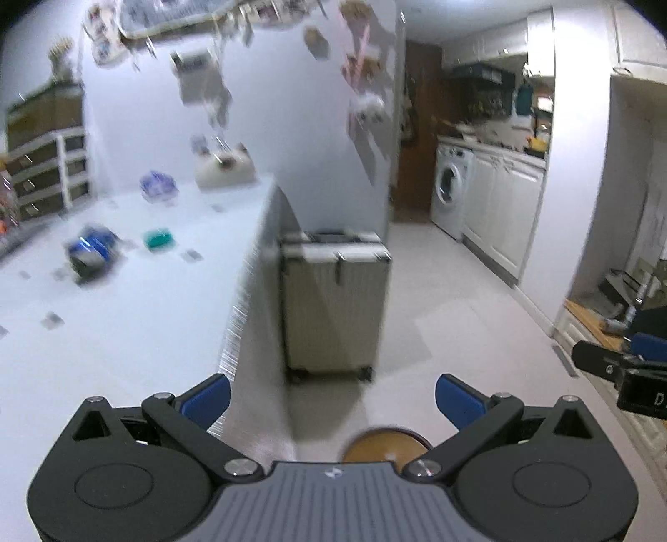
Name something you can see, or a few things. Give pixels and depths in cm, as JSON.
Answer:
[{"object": "beige suitcase", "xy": [336, 309], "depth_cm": 103.0}, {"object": "washing machine", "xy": [452, 188], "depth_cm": 249.3}, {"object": "brown waste bin", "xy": [386, 446], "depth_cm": 76.6}, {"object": "crushed blue can", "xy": [90, 250], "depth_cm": 33.7}, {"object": "white counter", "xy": [125, 317], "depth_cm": 29.0}]

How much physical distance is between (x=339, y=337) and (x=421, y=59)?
3029 millimetres

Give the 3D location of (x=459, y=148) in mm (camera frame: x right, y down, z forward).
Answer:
(1103, -1364, 2298)

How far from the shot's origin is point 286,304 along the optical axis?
39.46 inches

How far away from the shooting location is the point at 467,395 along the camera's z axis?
0.358 ft

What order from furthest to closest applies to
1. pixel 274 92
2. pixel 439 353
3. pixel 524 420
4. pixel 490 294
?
1. pixel 490 294
2. pixel 439 353
3. pixel 274 92
4. pixel 524 420

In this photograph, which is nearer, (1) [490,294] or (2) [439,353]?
(2) [439,353]

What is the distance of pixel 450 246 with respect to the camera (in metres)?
2.526

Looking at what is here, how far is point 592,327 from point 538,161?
3.327 ft

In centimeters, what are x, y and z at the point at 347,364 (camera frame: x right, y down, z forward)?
(5.5, 22.5, 117.8)

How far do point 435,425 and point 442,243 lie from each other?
6.257 feet

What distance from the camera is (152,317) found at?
0.956 ft

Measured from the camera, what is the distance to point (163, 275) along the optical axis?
36.9cm

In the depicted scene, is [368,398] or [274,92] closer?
[274,92]

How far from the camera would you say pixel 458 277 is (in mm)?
2038

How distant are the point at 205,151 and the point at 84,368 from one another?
2.491 ft

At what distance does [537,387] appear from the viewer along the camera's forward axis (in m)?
1.168

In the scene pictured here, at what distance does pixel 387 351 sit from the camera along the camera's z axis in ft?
4.558
